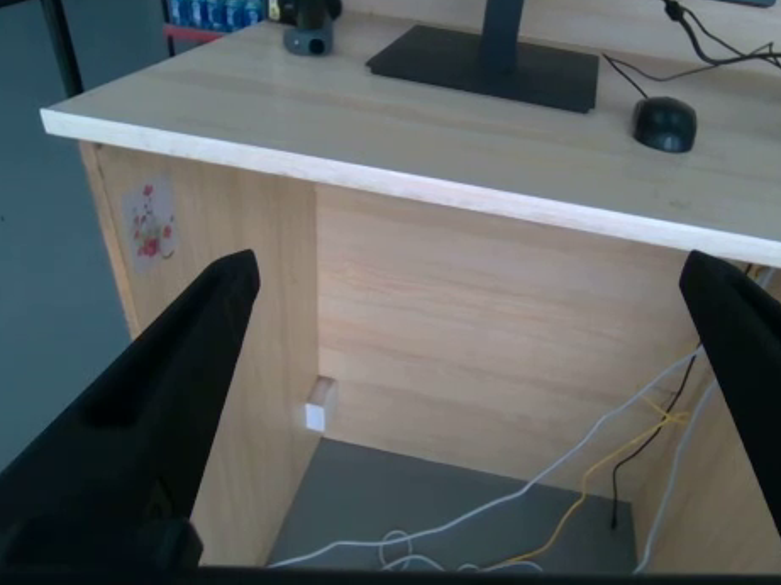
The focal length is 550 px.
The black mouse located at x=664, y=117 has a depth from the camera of 44.9 cm.
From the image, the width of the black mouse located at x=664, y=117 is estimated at 4.9 cm.
